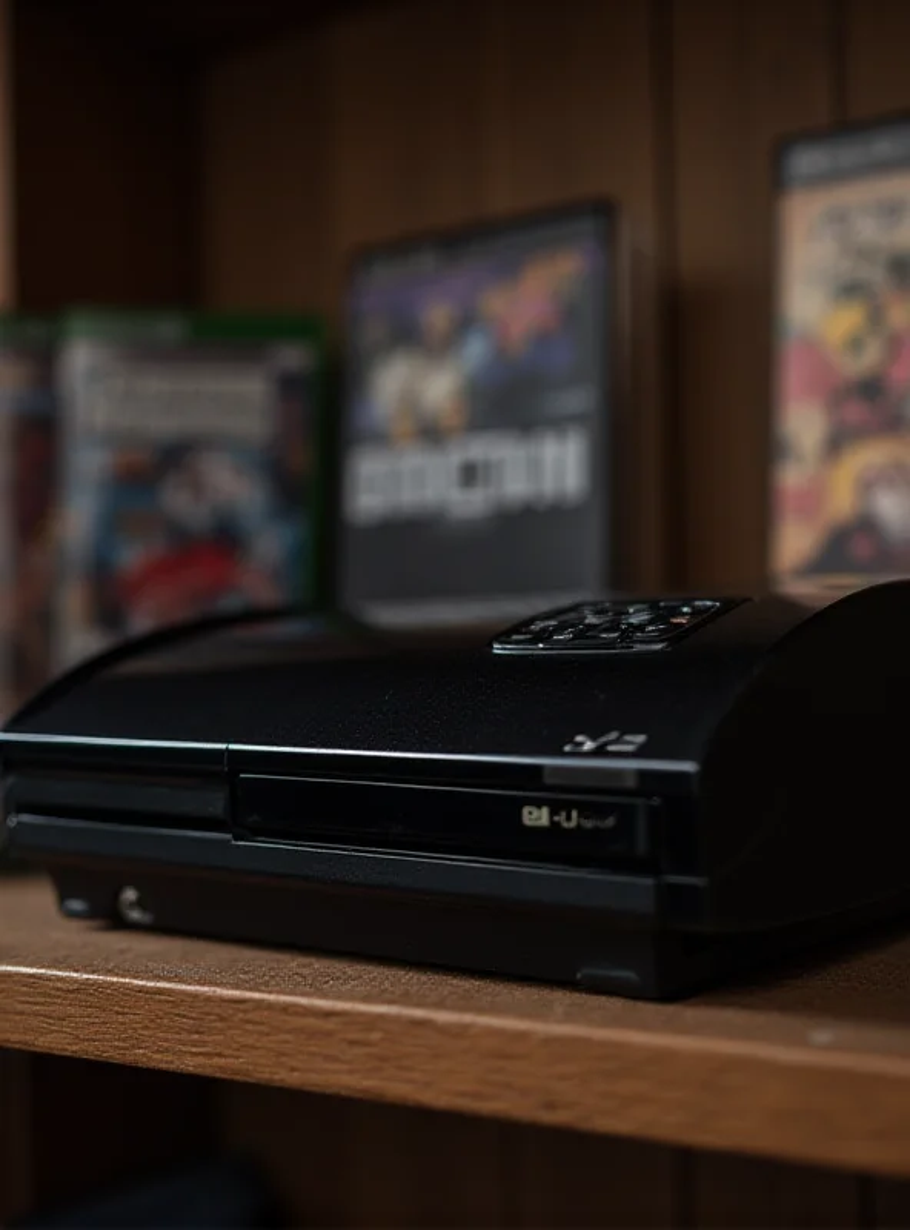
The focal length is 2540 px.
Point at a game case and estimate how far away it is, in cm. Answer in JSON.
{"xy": [478, 423], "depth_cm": 118.6}
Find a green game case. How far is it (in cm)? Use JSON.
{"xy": [185, 471], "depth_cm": 126.2}
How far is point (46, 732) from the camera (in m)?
0.94
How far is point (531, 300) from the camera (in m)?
1.17
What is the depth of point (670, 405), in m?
1.17
